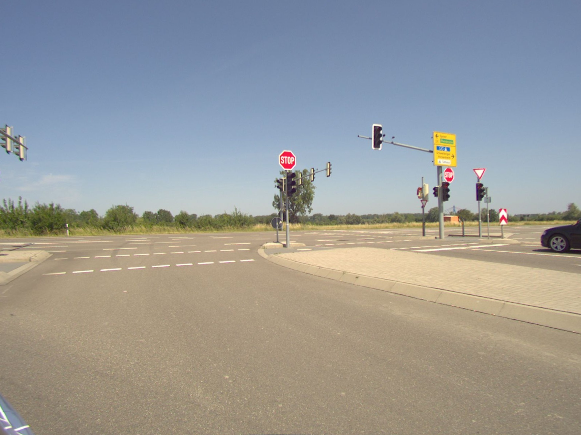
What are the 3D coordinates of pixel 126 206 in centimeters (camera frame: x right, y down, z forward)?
(-1715, -108, 3739)

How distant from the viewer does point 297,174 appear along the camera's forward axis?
128ft

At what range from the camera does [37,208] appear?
33.2m

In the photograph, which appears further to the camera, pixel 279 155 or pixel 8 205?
pixel 8 205

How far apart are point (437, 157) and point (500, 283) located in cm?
1708

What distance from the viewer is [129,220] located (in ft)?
126

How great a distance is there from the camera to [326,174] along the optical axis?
33.9 m

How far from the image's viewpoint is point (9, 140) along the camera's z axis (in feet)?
56.5

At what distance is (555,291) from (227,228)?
37250mm

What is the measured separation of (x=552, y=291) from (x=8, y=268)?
13733 millimetres

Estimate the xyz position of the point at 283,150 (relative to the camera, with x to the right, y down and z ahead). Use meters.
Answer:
(-0.32, -3.09, 17.10)

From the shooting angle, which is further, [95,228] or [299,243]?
[95,228]

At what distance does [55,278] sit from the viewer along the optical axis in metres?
8.86

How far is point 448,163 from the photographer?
2238 centimetres

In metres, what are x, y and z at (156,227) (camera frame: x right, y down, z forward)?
(-14.48, 0.99, 38.75)

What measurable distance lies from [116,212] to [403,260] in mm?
34529

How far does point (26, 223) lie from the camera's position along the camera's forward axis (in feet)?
108

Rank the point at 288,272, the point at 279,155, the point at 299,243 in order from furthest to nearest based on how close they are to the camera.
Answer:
the point at 299,243
the point at 279,155
the point at 288,272

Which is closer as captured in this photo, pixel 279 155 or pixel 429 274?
pixel 429 274

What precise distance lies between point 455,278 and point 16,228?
126 feet

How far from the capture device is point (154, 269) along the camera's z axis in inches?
412

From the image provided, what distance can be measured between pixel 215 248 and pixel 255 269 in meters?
7.62

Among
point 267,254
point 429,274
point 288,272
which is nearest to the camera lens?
point 429,274
